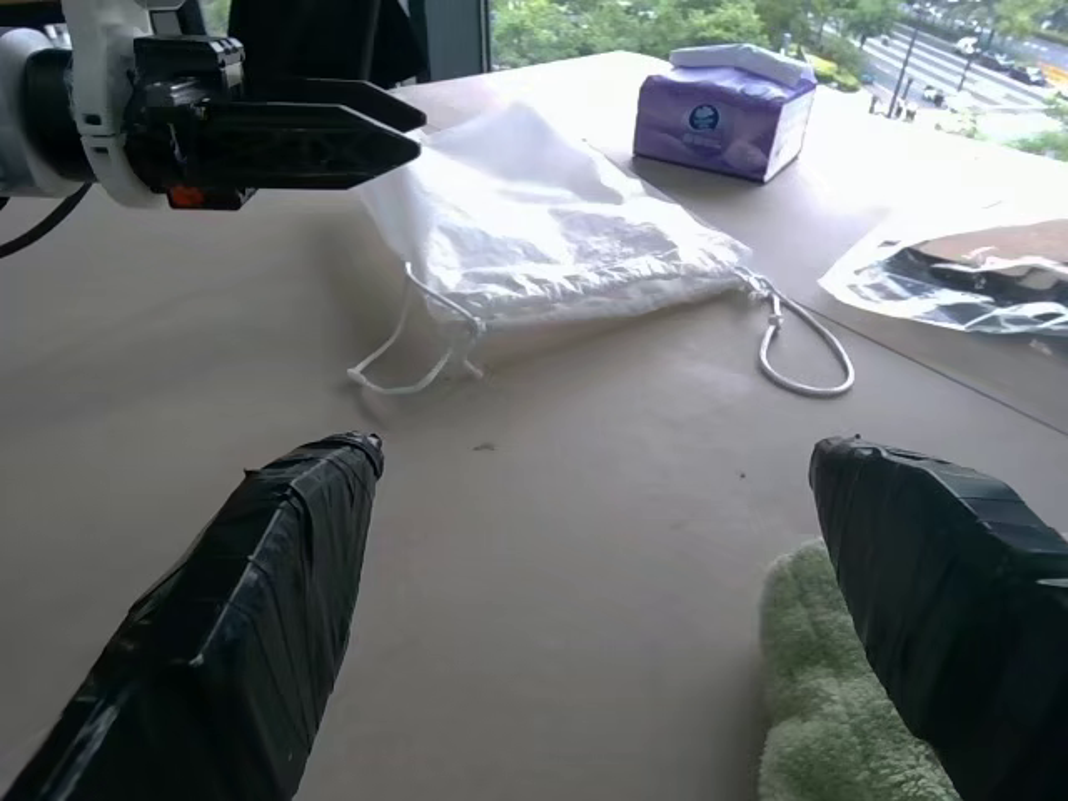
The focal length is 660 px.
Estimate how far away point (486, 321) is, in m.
0.313
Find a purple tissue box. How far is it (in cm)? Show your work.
Pixel: (728, 120)
Edges: (639, 105), (804, 133)
Size in pixels = √((804 − 639)² + (133 − 105)²) = 167 px
True size ≈ 12.9 cm
Depth = focal length × true size / size in pixels = 660 × 12.9 / 167 = 51.0 cm
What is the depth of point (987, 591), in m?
0.063
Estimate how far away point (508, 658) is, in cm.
20.0
